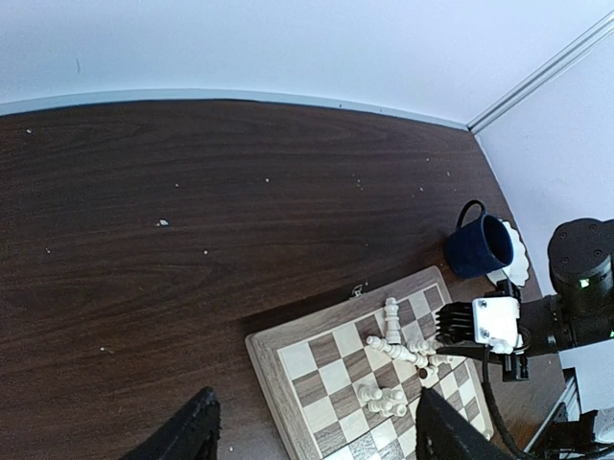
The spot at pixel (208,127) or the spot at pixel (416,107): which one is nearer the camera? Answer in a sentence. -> The spot at pixel (208,127) and the spot at pixel (416,107) differ in depth, and the closer of them is the spot at pixel (208,127).
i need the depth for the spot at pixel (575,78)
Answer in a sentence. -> The camera sees the spot at pixel (575,78) at a depth of 53.2 cm.
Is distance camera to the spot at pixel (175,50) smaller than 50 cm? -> yes
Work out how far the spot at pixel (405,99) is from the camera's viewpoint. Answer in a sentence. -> From the viewpoint of this photo, the spot at pixel (405,99) is 59.7 cm away.
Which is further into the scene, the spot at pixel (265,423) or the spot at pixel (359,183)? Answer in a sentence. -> Checking the spot at pixel (265,423) against the spot at pixel (359,183), the farther from the camera turns out to be the spot at pixel (359,183).
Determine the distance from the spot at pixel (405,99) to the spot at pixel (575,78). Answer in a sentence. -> The distance of the spot at pixel (405,99) from the spot at pixel (575,78) is about 45.4 cm.
